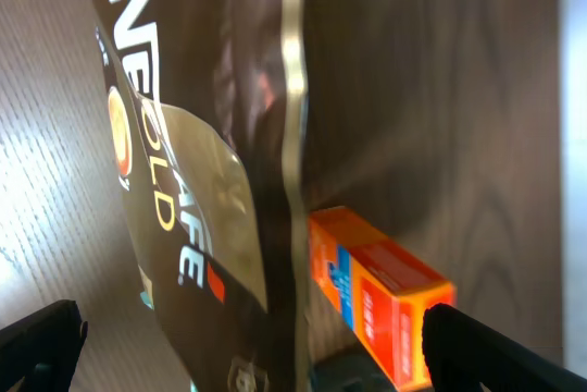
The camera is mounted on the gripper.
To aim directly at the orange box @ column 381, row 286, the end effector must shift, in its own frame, down.
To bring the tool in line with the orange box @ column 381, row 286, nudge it right.
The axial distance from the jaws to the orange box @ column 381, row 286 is 3.8 in.
